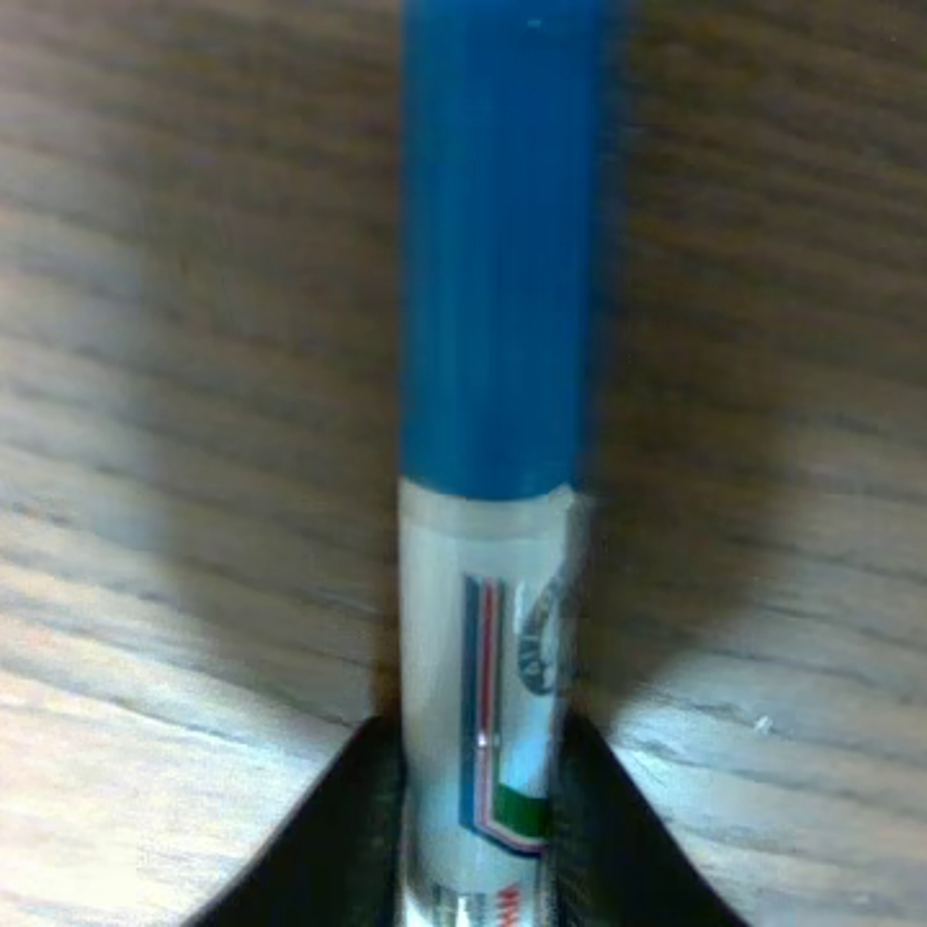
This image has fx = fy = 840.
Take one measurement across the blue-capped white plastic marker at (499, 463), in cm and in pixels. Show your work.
Actual span ≈ 1.6 cm
Opposite edges: (403, 462), (580, 464)
Span in pixels = √((580 - 403)² + (464 - 462)²) = 177 px
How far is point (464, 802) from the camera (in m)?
0.08
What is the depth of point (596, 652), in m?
0.09
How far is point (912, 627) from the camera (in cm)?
8.8
